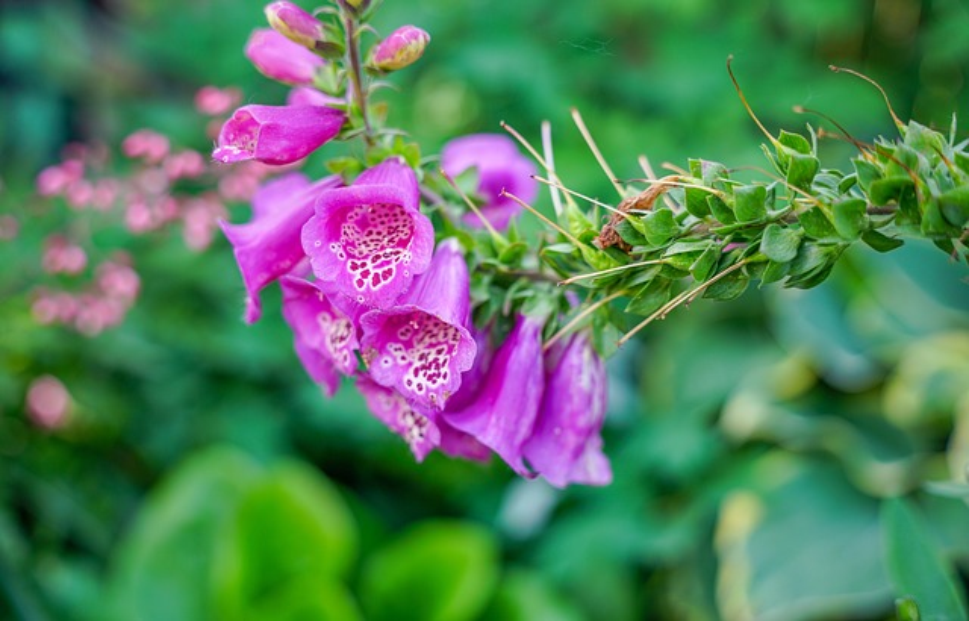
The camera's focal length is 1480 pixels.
The pink bud near <276, 134> has a width of 1.4 centimetres.
A grasp on the pink flower bell near <371, 235> requires a jaw opening of about 3.0 centimetres.
The width across the purple foxglove flower near <424, 333> works out to 2.8 centimetres.
The direct distance between the flower stem near <356, 73> and the purple foxglove flower near <424, 333> works out to 6.6 centimetres.
